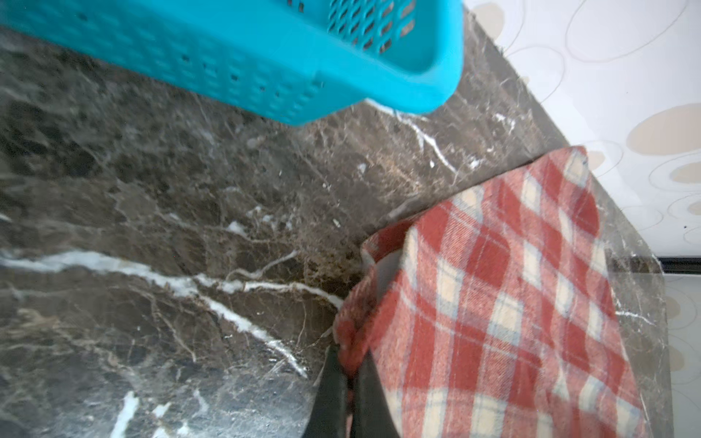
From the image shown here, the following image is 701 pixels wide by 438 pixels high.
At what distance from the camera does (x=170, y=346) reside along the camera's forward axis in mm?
130

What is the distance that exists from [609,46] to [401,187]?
0.373 m

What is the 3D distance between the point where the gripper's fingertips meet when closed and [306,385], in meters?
0.089

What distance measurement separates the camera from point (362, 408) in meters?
0.064

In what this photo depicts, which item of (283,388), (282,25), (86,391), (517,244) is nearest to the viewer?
(282,25)

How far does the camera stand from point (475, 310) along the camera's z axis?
0.203m

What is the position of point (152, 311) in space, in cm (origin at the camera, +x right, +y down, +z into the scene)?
(-10.3, 4.5, 12.9)

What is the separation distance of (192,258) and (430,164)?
8.32 inches

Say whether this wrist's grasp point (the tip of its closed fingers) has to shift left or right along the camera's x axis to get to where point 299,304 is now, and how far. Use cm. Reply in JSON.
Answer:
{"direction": "left", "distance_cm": 3.2}

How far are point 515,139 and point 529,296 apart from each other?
196 millimetres

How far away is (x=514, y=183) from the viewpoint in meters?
0.271

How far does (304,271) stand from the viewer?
170 mm

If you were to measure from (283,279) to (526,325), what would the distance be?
23.6 centimetres

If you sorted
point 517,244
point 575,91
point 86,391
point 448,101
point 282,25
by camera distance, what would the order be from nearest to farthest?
point 282,25 → point 86,391 → point 517,244 → point 448,101 → point 575,91

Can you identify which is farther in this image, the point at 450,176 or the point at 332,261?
the point at 450,176

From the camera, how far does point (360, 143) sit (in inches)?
8.10

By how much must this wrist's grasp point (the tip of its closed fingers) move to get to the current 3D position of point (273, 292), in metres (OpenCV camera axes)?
(-0.047, -0.007, 0.064)

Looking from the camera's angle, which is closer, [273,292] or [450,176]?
[273,292]

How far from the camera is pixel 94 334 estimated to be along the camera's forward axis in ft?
0.385

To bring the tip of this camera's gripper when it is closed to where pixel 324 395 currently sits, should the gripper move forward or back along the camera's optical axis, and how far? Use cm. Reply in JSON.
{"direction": "back", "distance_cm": 2.6}

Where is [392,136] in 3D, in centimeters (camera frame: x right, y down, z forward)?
(4.0, -7.0, 22.3)

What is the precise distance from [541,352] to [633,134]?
42.2cm

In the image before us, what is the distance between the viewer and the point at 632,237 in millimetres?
507

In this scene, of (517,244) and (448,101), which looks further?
(448,101)

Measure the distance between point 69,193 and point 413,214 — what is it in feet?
0.727

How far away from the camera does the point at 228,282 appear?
0.482 ft

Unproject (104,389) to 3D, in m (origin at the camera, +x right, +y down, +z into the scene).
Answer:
(-0.116, 0.076, 0.117)
